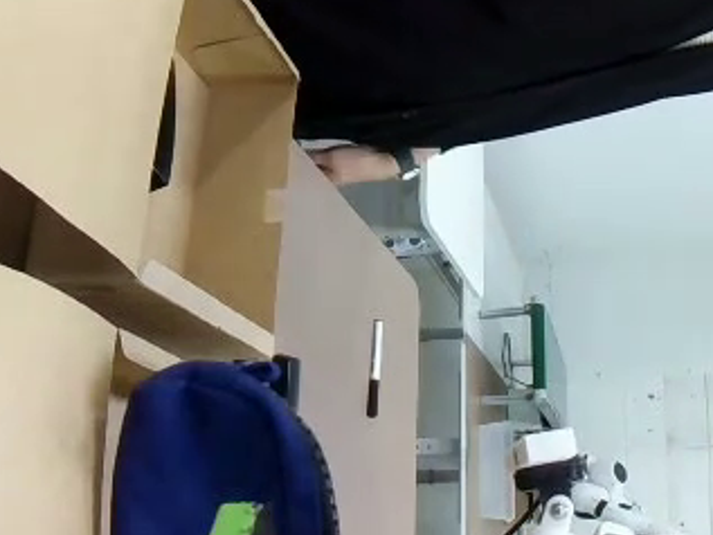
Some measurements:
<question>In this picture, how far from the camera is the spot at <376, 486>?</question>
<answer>around 104.5 cm</answer>
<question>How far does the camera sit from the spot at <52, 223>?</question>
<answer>around 46.0 cm</answer>
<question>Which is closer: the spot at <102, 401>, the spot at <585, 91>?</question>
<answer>the spot at <102, 401></answer>
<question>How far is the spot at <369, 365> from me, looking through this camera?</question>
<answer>around 105.5 cm</answer>
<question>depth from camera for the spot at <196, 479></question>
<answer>around 39.2 cm</answer>
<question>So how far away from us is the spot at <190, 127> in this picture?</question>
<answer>around 65.8 cm</answer>
